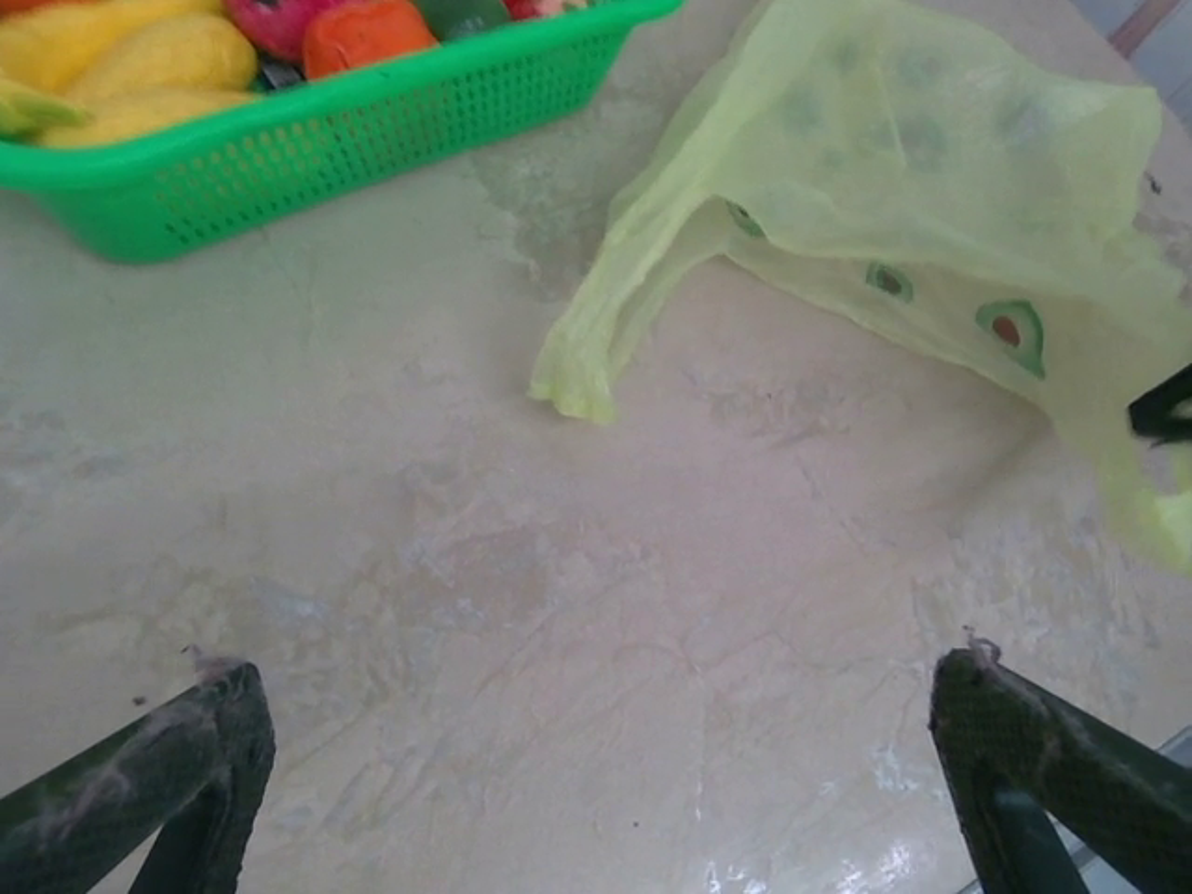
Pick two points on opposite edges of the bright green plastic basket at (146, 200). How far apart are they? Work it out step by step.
Actual size ≈ 28.9 cm
Edges: (48, 210), (604, 77)
Size in pixels = sqrt((604 - 48)^2 + (210 - 77)^2) = 572 px
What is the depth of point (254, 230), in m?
0.366
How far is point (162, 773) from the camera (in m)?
0.076
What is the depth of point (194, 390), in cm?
32.4
